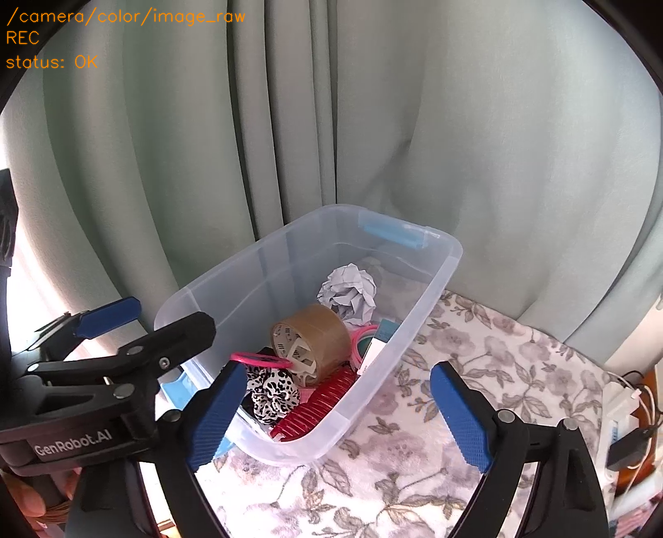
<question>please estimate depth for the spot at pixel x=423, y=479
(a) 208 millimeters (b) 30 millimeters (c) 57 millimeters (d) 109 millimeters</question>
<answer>a</answer>
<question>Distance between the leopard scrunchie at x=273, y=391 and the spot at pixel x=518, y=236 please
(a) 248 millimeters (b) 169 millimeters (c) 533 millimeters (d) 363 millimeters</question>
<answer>d</answer>
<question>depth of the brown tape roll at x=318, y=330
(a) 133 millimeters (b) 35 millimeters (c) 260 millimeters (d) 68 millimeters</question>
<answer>c</answer>
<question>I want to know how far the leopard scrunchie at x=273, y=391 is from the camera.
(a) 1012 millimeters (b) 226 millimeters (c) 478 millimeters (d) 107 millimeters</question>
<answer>b</answer>
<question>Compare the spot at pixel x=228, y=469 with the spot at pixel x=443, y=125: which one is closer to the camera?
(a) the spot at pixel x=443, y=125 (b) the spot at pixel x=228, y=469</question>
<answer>b</answer>
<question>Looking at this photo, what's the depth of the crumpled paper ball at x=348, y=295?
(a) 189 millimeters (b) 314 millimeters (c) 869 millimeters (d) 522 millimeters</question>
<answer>b</answer>
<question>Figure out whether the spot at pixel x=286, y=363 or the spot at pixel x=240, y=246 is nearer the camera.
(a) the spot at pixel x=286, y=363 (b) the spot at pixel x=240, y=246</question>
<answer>a</answer>
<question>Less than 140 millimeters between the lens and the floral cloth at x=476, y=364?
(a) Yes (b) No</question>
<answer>b</answer>
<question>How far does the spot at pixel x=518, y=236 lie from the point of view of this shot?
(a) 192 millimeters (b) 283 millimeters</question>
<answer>b</answer>
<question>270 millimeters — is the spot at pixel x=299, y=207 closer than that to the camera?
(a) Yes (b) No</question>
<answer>b</answer>
